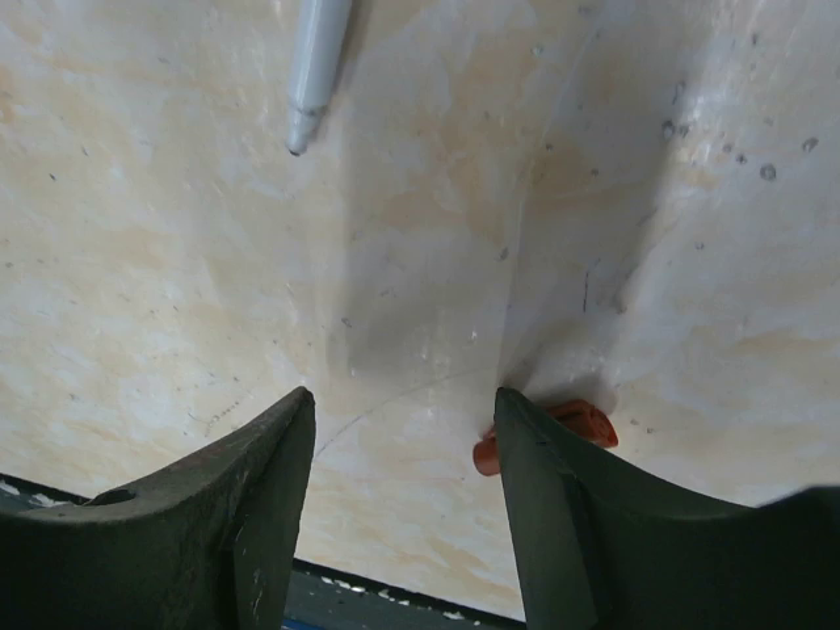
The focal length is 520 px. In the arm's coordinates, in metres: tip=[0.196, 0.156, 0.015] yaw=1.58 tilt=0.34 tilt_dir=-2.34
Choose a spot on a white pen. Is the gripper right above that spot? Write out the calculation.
White pen: pixel (322, 25)
Where the gripper would land: (412, 374)
Offset right in the image ≈ -0.017 m
Offset up in the image ≈ 0.092 m
Image right, in the arm's axes = (cos(yaw), sin(yaw)) = (cos(1.58), sin(1.58)) = (-0.009, 1.000)
Image up, in the arm's axes = (-sin(yaw), cos(yaw)) = (-1.000, -0.009)
Move = offset right * image right + offset up * image up = -0.017 * (-0.009, 1.000) + 0.092 * (-1.000, -0.009) = (-0.092, -0.018) m
New position = tip + move = (0.196, 0.156) + (-0.092, -0.018) = (0.104, 0.138) m
Length of the move = sqrt((-0.092)^2 + (-0.018)^2) = 0.094 m
Lined up (within 0.02 m)? 0.094 >= 0.02, so no
